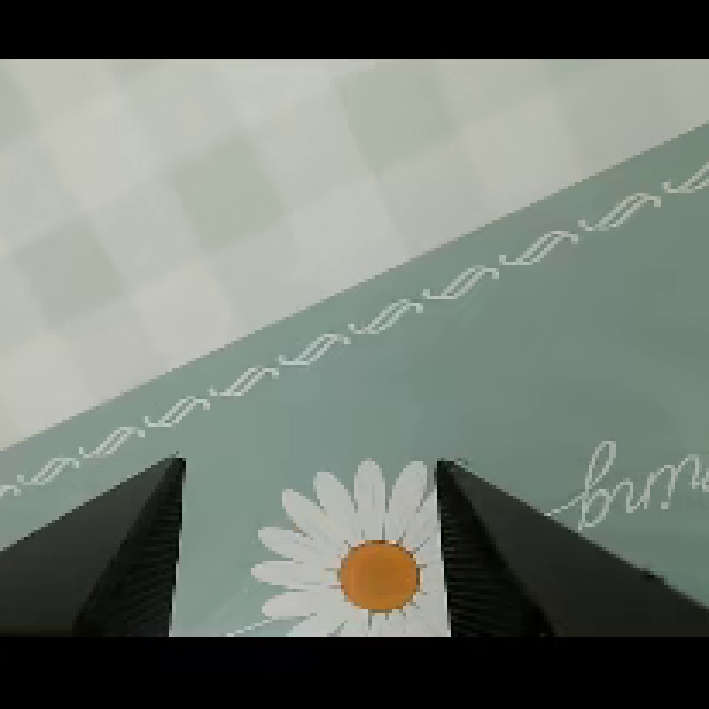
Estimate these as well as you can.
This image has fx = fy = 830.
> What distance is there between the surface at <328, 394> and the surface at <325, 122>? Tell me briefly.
Around 0.118 meters, point to point.
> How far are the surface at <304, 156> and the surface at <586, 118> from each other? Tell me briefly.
Best guess: 0.115 meters.
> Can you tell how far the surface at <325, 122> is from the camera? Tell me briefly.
Around 0.341 meters.
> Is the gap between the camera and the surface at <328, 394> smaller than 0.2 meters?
No.
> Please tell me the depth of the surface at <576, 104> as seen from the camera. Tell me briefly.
Maybe 0.336 meters.
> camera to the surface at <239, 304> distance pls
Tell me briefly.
0.363 meters or so.
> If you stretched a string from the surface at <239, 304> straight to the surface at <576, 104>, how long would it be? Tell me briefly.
My estimate is 0.162 meters.
